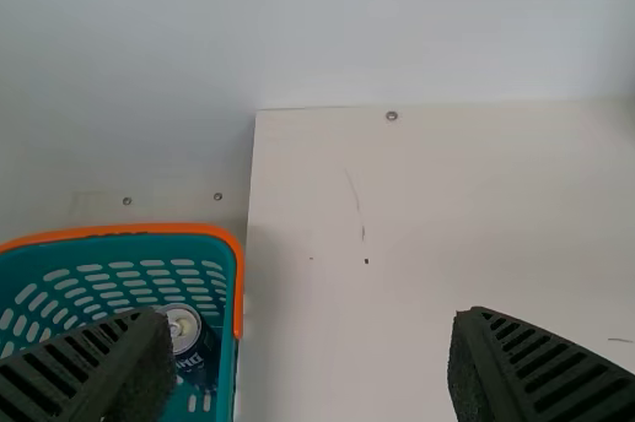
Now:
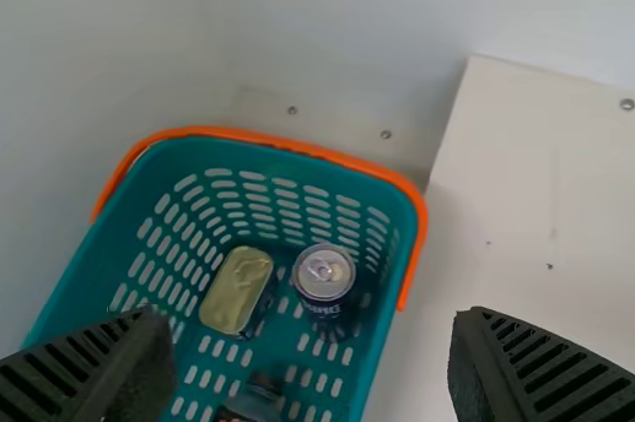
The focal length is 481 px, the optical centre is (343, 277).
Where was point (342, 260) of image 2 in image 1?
[187, 314]
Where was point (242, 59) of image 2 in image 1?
[63, 168]
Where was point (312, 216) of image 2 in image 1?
[161, 286]
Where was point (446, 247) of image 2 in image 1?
[277, 273]
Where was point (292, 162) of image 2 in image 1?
[119, 244]
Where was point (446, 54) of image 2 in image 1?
[237, 116]
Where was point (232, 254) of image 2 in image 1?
hidden
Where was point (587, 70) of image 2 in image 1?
[351, 98]
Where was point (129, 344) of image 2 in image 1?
on the gripper
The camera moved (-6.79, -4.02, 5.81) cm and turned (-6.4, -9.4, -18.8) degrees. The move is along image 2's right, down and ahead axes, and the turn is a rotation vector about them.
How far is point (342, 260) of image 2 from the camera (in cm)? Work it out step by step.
Same point in image 1: (187, 314)
Lens distortion: small
With the camera's turn undone = (187, 314) rotated by (6.4, 9.4, 18.8) degrees = (274, 223)
Shift in x = 274 − 342 = -68 px
Pixels from centre = 274 − 343 = -69 px
Depth = (focal length × move right − pixels from centre × move ahead) ÷ shift = (481 × (-6.79) − (-69) × 5.81) ÷ (-68) = (-3265.99 − (-400.89)) ÷ (-68) = -2865.1 ÷ (-68) = 42.1 cm
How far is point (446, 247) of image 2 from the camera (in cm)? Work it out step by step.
Same point in image 1: (277, 273)
Lens distortion: small
With the camera's turn undone = (277, 273) rotated by (6.4, 9.4, 18.8) degrees = (368, 212)
Shift in x = 368 − 446 = -78 px
Pixels from centre = 368 − 343 = 25 px
Depth = (focal length × move right − pixels from centre × move ahead) ÷ shift = (481 × (-6.79) − 25 × 5.81) ÷ (-78) = (-3265.99 − 145.25) ÷ (-78) = -3411.24 ÷ (-78) = 43.7 cm
